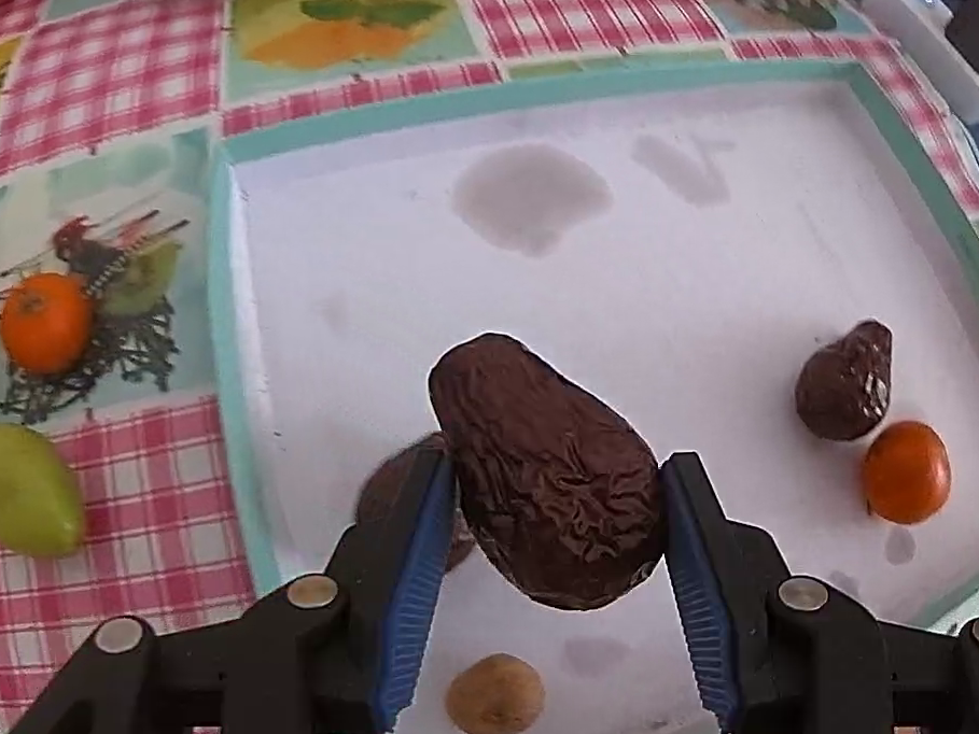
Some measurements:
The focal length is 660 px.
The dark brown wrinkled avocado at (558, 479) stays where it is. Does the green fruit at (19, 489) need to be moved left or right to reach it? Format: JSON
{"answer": "right"}
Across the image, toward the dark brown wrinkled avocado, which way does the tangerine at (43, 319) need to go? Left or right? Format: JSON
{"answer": "right"}
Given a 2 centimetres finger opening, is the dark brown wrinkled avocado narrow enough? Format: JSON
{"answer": false}
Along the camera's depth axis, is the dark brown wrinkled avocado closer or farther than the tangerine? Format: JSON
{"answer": "closer"}
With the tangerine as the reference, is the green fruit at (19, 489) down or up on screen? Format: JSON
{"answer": "down"}
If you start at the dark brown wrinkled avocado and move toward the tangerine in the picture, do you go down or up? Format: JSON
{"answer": "up"}
